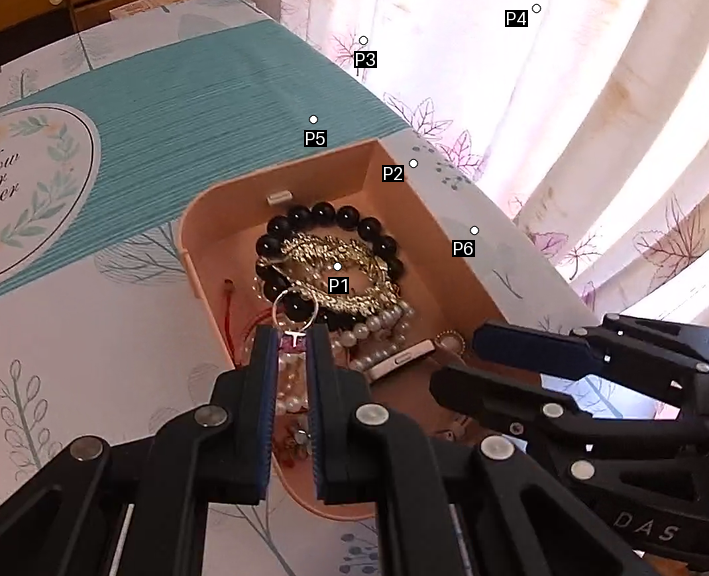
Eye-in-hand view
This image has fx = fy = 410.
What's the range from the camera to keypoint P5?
31 centimetres.
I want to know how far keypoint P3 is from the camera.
52 centimetres.
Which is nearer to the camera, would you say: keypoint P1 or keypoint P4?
Keypoint P1.
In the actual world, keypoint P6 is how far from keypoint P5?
15 centimetres.
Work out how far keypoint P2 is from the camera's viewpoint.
30 centimetres.
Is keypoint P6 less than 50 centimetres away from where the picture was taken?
Yes.
